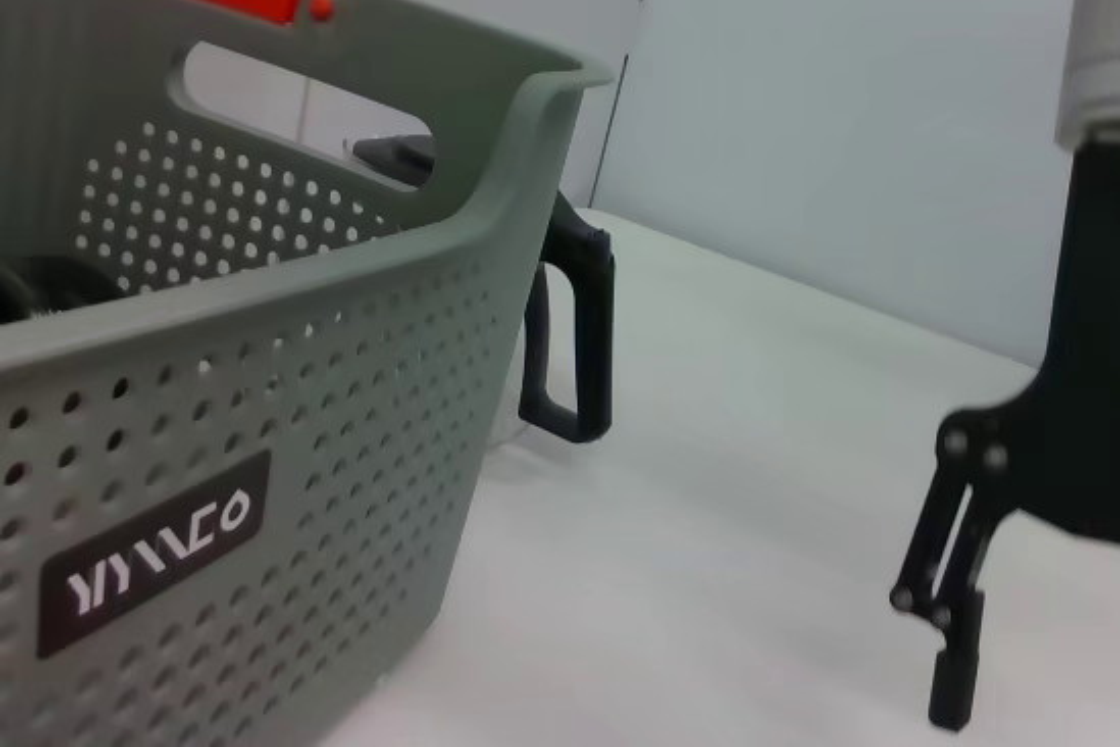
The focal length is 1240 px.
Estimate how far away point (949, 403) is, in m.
0.775
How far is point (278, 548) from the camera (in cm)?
28.2
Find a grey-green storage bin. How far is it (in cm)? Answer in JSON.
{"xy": [241, 445], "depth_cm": 25.4}
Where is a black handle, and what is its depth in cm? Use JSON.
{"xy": [578, 247], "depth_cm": 50.9}
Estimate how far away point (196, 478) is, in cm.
24.4
